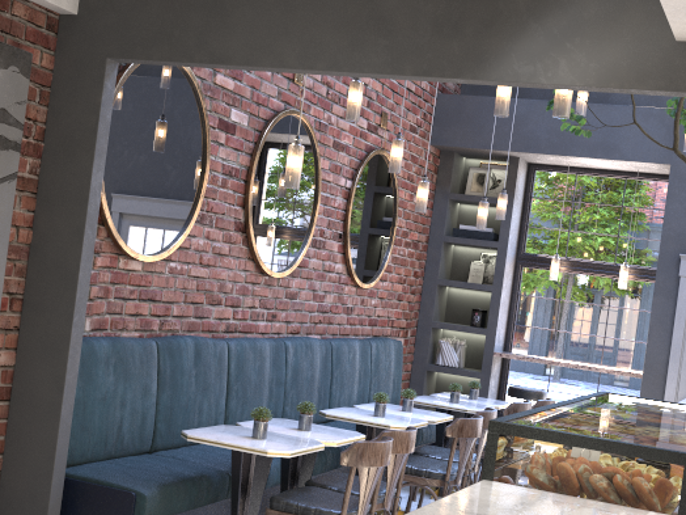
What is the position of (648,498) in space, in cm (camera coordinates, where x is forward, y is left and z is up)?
(276, -73, -58)

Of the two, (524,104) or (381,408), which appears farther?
(524,104)

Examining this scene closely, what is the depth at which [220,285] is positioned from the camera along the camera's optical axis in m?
7.52

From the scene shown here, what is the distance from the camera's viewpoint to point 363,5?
16.6 feet

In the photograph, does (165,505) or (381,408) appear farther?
(381,408)

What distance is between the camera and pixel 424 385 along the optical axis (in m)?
11.4

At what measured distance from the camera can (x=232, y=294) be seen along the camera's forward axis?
25.2 feet

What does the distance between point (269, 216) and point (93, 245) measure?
252 cm

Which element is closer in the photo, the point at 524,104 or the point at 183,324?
the point at 183,324

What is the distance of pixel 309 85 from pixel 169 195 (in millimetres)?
2068

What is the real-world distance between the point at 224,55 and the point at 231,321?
9.10ft

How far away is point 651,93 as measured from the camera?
466 centimetres

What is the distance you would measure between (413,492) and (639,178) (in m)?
4.85

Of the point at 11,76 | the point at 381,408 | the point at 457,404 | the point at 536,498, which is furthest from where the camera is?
the point at 457,404

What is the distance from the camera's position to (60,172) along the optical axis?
559cm

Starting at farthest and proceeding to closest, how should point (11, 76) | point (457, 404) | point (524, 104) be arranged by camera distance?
point (524, 104), point (457, 404), point (11, 76)

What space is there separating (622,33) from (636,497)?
242cm

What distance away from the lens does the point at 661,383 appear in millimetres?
10249

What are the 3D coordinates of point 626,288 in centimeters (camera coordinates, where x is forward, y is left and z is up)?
(1094, -267, -30)

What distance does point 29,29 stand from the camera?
5449 millimetres

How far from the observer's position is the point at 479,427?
729 cm

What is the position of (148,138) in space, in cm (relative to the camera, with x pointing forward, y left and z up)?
(647, 108, 66)

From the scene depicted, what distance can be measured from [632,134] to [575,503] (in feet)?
27.0
